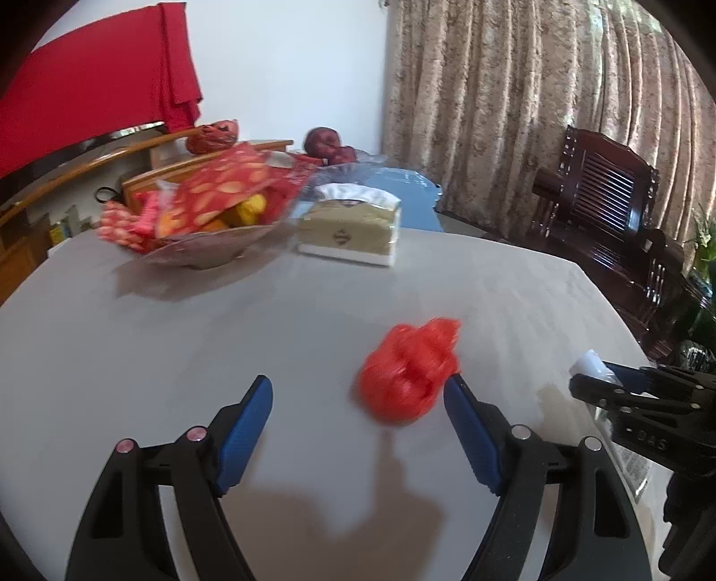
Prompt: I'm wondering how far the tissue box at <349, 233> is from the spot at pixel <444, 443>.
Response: 23.9 cm

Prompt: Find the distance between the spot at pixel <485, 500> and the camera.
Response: 12.3 cm

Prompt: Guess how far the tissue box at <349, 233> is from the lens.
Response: 30.8 cm

